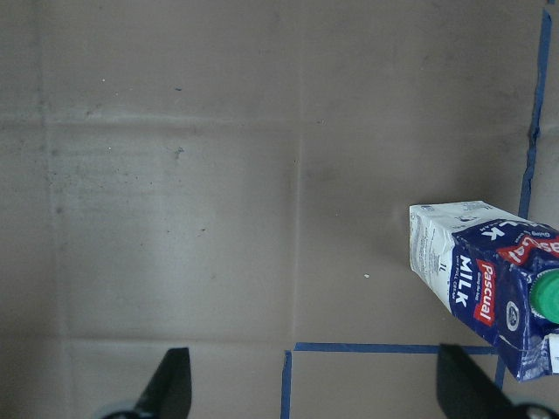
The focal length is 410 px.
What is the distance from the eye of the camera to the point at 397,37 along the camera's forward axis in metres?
0.38

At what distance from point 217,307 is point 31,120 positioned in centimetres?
26.5

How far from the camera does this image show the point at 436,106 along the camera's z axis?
394 millimetres

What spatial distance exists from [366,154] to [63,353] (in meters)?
0.39

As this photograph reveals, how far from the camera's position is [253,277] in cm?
42.7

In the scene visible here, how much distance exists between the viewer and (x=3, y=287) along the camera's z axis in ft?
1.41

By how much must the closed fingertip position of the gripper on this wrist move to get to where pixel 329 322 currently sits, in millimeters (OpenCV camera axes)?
(41, 63, 277)

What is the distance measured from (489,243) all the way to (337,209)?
6.42 inches

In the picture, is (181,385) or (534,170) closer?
(181,385)

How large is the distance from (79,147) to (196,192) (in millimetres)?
122

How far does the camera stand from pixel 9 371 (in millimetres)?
448

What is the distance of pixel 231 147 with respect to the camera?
0.40m

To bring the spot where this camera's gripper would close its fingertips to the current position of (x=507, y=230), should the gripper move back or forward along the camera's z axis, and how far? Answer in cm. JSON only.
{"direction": "forward", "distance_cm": 11.8}

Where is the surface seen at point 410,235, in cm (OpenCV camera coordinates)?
(13.3, 2.5, 41.3)

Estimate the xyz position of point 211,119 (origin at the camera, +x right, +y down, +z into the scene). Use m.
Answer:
(-0.067, -0.090, 0.396)

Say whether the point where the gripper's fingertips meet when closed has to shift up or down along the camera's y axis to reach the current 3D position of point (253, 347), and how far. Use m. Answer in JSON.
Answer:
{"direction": "down", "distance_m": 0.092}

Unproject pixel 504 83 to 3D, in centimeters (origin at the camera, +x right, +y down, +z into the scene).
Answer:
(21.6, -12.3, 38.9)

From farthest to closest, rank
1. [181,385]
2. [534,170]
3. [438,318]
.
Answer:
[438,318], [534,170], [181,385]

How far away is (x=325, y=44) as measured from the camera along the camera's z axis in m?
0.38

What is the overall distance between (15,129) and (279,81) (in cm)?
26.5

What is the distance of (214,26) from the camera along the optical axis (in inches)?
14.97

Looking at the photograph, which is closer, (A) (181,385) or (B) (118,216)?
(A) (181,385)

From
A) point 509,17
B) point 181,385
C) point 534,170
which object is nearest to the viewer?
point 181,385

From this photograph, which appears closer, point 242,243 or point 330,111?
point 330,111

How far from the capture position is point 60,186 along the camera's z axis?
40.9cm

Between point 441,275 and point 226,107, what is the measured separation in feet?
0.81

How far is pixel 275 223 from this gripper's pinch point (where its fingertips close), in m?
0.26
